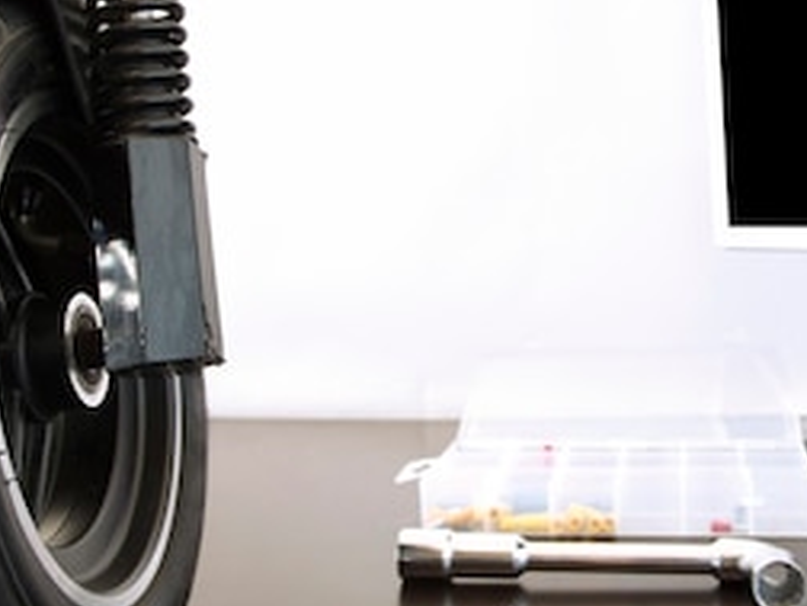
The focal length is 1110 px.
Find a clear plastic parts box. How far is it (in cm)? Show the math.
Location: (626, 450)
Opposite edges: (405, 472), (802, 450)
Size in the image = √((802 - 405)² + (472 - 450)²) = 398 px
True size ≈ 20.1 cm
Distance = focal length · true size / size in the image = 1110 · 20.1 / 398 = 56.1 cm
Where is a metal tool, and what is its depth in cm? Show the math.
Location: (603, 556)
Opposite edges: (395, 546), (802, 572)
Size in the image = √((802 - 395)² + (572 - 546)²) = 408 px
True size ≈ 17.1 cm
Distance = focal length · true size / size in the image = 1110 · 17.1 / 408 = 46.5 cm
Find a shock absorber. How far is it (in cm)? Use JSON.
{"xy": [145, 104], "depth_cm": 36.1}
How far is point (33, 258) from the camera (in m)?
0.412
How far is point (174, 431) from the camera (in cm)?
41.2
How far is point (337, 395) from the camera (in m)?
0.789
